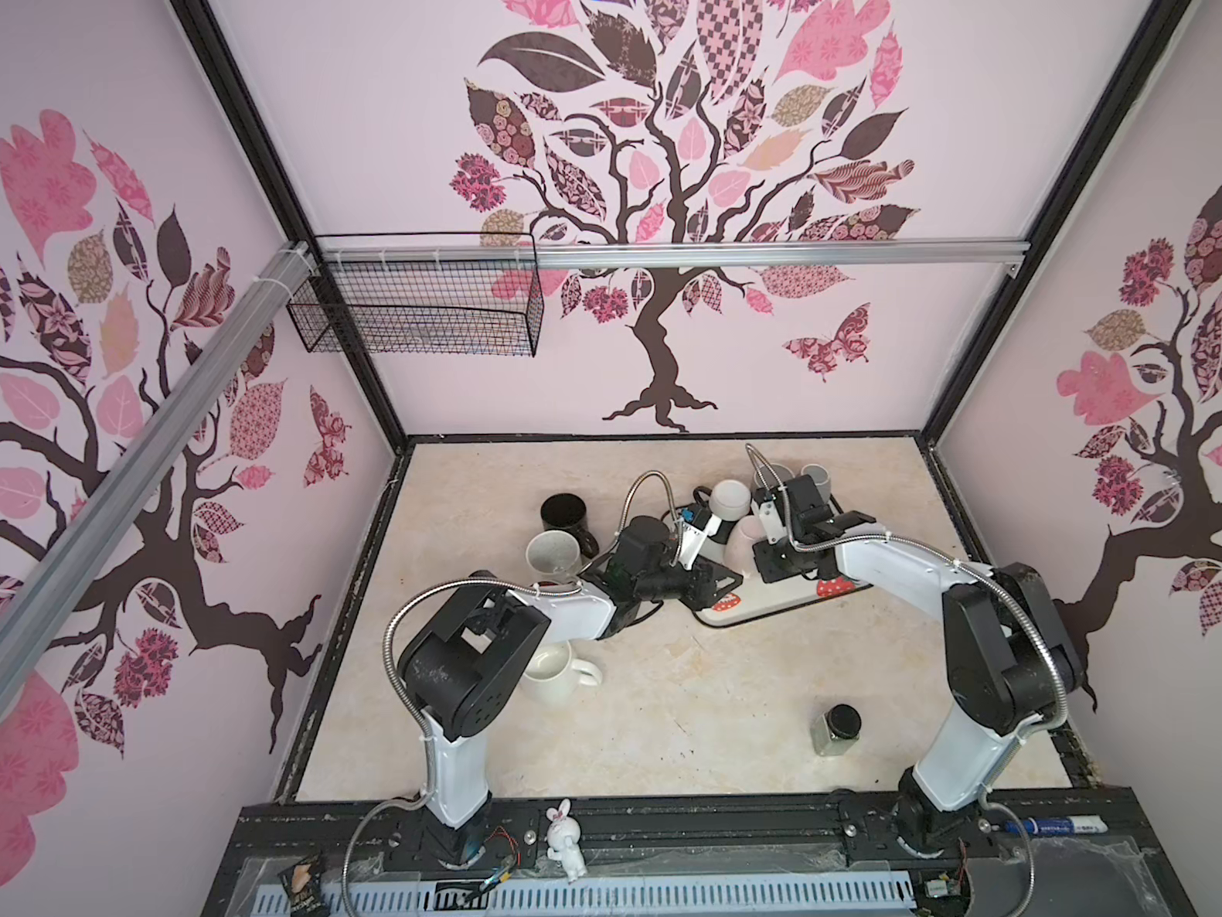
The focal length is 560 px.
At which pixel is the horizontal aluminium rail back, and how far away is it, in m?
(645, 253), 0.945 m
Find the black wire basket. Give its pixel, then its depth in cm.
(391, 293), 96.2 cm
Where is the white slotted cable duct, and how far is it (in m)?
(883, 890), 0.721 m
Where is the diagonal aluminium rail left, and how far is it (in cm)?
(294, 267), 84.5 cm
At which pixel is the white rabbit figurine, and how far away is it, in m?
(564, 829), 0.736 m
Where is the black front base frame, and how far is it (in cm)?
(1029, 857), 73.0 cm
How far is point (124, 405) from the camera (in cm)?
60.4
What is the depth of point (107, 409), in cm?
58.7
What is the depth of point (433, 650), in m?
0.511
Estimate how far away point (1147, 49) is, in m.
0.723
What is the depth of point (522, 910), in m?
0.704
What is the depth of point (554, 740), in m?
0.841
